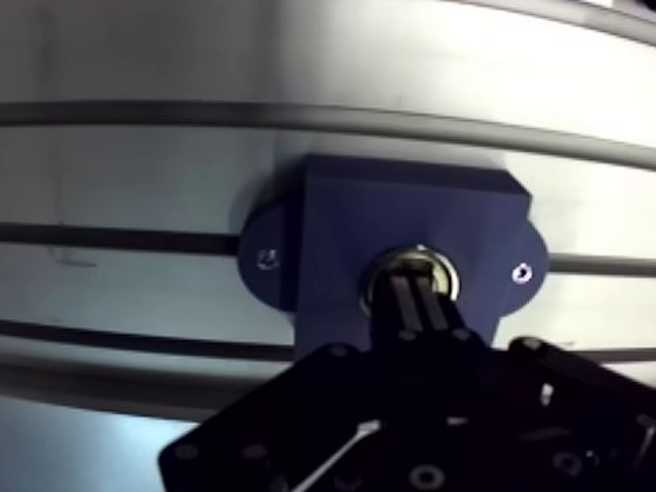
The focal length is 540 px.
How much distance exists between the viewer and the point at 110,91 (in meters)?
0.169

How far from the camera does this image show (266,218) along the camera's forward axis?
184mm

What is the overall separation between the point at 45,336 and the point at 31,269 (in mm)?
37

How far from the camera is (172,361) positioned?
0.735 ft

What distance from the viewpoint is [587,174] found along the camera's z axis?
190 mm

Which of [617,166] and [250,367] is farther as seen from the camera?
[250,367]

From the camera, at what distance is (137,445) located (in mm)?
230

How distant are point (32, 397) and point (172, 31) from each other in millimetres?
178

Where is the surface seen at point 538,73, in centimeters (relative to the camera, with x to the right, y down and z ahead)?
(7.4, -6.1, 17.1)

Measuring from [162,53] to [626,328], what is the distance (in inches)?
9.12

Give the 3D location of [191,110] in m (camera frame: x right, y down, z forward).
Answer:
(-0.048, -0.047, 0.179)

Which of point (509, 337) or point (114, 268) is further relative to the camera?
point (509, 337)

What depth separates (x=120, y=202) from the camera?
18.8 cm

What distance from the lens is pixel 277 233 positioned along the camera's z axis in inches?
7.33

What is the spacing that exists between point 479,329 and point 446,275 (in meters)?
0.030

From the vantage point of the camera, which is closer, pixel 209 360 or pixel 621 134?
pixel 621 134

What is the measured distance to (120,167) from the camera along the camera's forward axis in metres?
0.182

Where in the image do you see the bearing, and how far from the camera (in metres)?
[444, 273], 0.177 metres
